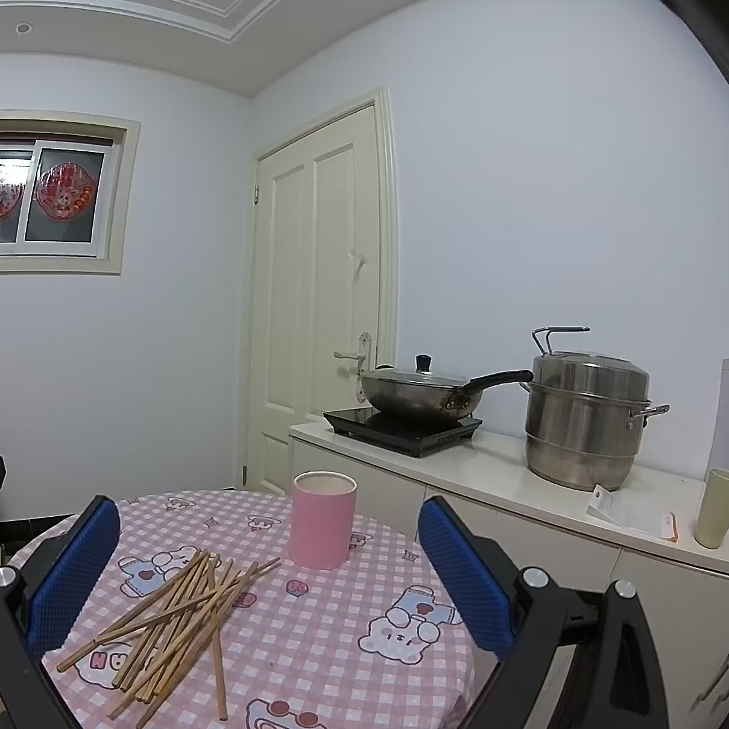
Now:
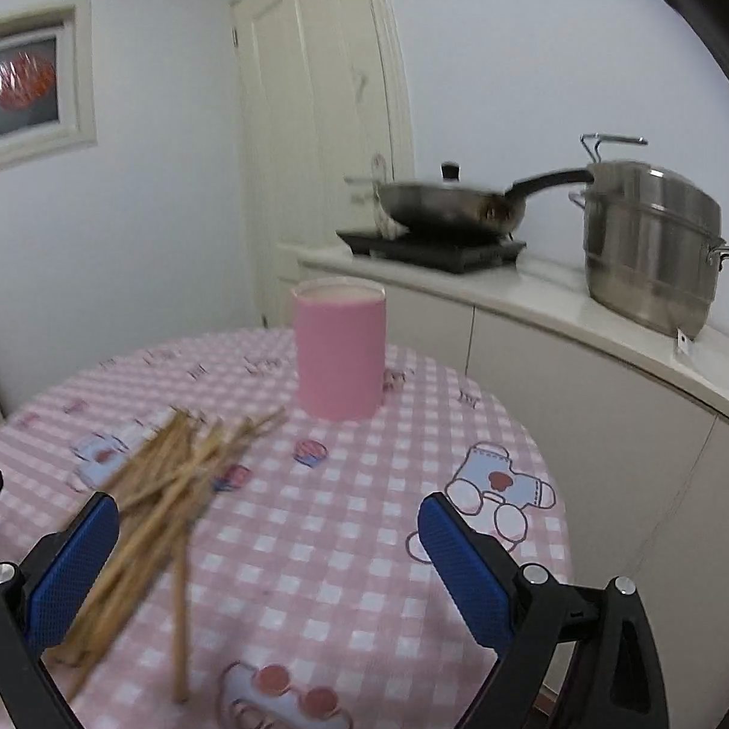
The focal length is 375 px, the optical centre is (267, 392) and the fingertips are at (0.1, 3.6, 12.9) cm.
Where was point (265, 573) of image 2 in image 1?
[270, 654]
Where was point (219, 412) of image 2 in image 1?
[230, 555]
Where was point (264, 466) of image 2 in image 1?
[266, 594]
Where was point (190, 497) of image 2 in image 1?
[218, 610]
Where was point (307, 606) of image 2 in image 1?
[297, 672]
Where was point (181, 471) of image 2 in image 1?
[210, 594]
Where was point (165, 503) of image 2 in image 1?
[201, 613]
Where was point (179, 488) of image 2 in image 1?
[211, 604]
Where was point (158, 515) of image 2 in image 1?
[197, 619]
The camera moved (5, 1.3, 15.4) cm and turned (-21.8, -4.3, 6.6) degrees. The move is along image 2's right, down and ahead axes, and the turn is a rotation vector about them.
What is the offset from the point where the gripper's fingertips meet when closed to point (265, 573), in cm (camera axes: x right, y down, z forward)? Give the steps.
In image 1: (270, 654)
Lens distortion: too large to triangulate
Depth ≈ 20.0 cm
Right of the camera ≈ -0.1 cm
Down from the camera ≈ 10.5 cm
From the fingertips = (right, down, depth) − fingertips = (-0.1, 10.5, 20.0) − (0.1, 3.6, 12.9) = (-0.2, 6.9, 7.1) cm
Would the fingertips close on that exact spot? no
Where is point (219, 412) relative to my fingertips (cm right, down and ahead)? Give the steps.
In image 1: (230, 555)
Lens distortion: small
Corrected for the turn = (230, 555) rotated by (21.8, 4.3, -6.6) degrees = (270, 404)
Disparity in x = 270 − 219 = 51 px
Pixels from centre = 270 − 267 = 3 px
Depth = (focal length × move right − pixels from centre × move ahead) / disparity = (375 × 5 − 3 × 15.4) / 51 = (1875 − 46.2) / 51 = 1828.8 / 51 = 35.9 cm
Right of the camera = (x − centre x) × depth / focal length = (219 − 267) × 35.9 / 375 = -4.6 cm
Down from the camera = (y − centre y) × depth / focal length = (412 − 392) × 35.9 / 375 = 1.9 cm
From the fingertips = (right, down, depth) − fingertips = (-4.6, 1.9, 35.9) − (0.1, 3.6, 12.9) = (-4.7, -1.7, 23.0) cm
Would the fingertips close on that exact spot? no
